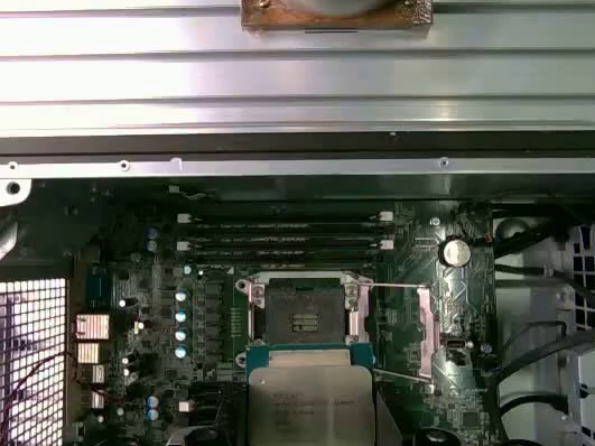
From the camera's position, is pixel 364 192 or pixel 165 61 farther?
pixel 165 61

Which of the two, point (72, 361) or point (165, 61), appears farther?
point (165, 61)

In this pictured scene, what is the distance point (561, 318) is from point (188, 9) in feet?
1.275

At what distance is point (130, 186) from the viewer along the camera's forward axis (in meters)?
0.269

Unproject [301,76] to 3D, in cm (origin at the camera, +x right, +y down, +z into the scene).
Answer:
(0.3, -11.9, 36.4)

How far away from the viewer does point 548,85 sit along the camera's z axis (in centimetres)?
36.4

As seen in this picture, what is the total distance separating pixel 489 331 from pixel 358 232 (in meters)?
0.121

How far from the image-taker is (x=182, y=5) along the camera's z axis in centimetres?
36.8

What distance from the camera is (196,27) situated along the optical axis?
366mm

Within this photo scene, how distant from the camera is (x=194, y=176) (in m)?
0.191

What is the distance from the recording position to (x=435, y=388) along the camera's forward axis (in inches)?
12.94

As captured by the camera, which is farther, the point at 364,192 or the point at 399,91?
the point at 399,91

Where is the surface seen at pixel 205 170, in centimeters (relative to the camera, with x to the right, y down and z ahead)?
(-4.0, -2.2, 19.0)

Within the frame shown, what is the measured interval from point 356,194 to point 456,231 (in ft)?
0.279

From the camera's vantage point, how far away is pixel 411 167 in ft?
0.627

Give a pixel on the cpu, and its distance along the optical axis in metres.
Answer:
[309, 415], 0.150 metres

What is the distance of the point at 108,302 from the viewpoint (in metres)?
0.329

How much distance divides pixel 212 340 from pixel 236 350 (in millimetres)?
20
